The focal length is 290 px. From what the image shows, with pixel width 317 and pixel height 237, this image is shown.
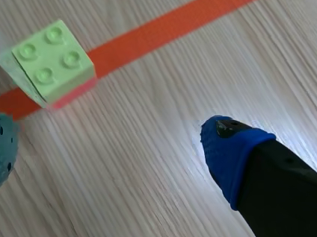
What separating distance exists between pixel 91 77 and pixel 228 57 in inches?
3.85

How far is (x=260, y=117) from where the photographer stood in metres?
0.204

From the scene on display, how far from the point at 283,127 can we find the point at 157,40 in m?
0.104

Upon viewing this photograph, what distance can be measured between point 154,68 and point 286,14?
0.353 feet

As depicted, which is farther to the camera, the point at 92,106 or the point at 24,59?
the point at 92,106

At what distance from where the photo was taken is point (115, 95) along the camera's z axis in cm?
19.1

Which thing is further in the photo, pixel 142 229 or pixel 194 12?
pixel 194 12

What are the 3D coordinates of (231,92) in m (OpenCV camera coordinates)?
(0.049, -0.018, 0.203)

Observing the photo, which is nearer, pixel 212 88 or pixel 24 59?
pixel 24 59

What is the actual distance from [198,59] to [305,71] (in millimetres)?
78

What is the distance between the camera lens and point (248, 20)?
0.215 metres

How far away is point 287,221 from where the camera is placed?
83 millimetres

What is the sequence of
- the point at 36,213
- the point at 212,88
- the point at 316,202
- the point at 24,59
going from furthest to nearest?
the point at 212,88, the point at 36,213, the point at 24,59, the point at 316,202

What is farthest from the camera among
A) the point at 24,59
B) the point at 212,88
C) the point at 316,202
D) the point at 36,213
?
the point at 212,88

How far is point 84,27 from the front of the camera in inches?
7.71

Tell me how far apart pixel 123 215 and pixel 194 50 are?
12.0cm

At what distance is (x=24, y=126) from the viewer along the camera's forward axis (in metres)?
0.179

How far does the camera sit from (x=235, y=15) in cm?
21.4

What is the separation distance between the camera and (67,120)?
0.604 feet

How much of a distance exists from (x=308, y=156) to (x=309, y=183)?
14.4 centimetres

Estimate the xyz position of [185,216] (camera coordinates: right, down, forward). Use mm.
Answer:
(16, 62, 185)

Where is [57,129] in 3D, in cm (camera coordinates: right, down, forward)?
(-6.5, 0.7, 18.2)

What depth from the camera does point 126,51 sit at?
0.197 m
